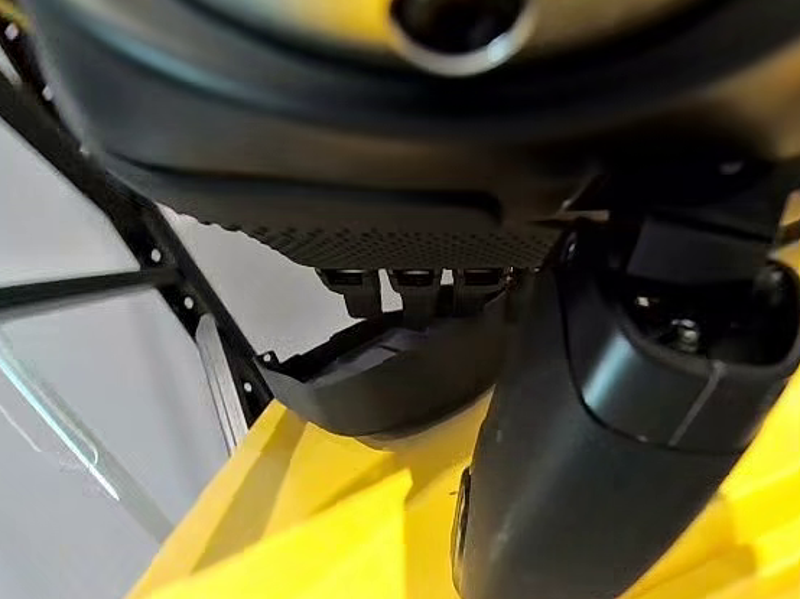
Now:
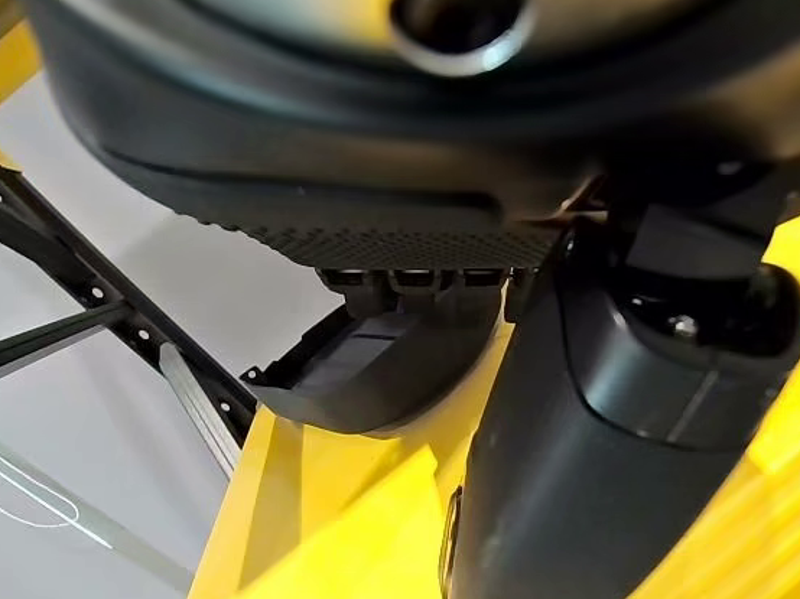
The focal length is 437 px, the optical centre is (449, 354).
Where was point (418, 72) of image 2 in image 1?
on the gripper
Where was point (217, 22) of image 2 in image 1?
on the gripper
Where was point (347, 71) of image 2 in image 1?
on the gripper
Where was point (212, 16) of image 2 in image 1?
on the gripper
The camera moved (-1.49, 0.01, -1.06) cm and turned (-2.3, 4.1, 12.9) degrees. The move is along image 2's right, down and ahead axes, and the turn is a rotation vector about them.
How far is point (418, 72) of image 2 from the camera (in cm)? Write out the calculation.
In image 1: it moves with the camera, so can't triangulate
Depth ≈ 4.3 cm
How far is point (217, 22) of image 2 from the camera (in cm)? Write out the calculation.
In image 1: it moves with the camera, so can't triangulate
Depth ≈ 4.0 cm
